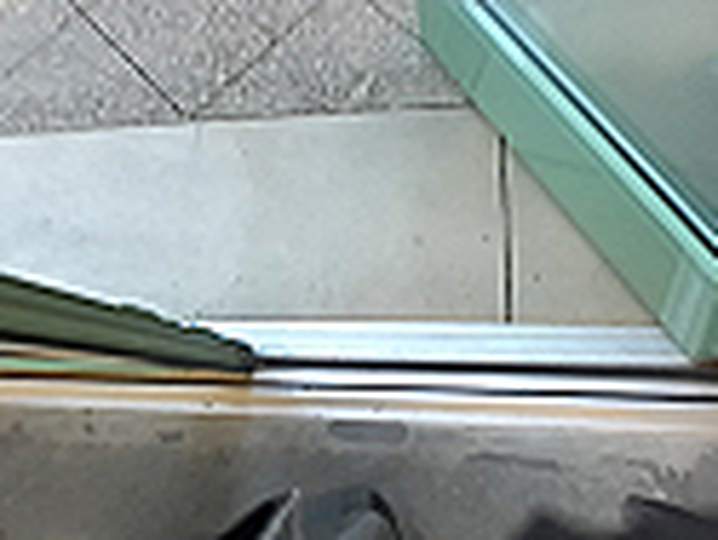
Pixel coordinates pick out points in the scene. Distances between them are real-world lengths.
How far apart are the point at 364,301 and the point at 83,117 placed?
931 mm

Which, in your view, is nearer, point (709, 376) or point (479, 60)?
point (709, 376)

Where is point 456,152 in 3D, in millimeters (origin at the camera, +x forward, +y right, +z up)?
(1167, 223, 268)

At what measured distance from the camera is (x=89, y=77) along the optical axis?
4.812ft

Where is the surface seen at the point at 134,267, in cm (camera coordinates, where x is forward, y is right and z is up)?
(127.7, -53.1, 0.7)

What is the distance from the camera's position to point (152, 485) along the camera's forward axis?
117.5 centimetres

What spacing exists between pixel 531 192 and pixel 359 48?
576 millimetres

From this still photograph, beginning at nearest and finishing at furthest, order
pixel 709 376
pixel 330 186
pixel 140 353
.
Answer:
pixel 140 353
pixel 709 376
pixel 330 186

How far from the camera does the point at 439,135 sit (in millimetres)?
1188

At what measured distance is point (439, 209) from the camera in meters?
1.143

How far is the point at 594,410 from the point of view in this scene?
975 mm

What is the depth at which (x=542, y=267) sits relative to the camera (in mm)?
1059

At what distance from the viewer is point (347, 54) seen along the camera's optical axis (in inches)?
51.47

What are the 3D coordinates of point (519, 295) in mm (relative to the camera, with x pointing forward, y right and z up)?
(1056, 334, -54)

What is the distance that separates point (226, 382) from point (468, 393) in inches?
20.74

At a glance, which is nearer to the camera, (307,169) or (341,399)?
(341,399)

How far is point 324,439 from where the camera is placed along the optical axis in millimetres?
1100

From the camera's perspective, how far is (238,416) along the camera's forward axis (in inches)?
45.84

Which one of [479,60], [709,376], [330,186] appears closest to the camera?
[709,376]

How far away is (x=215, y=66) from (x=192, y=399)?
846 mm

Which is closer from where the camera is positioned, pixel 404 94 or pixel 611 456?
pixel 611 456

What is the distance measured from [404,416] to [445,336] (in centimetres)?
18.4

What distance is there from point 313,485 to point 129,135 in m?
0.987
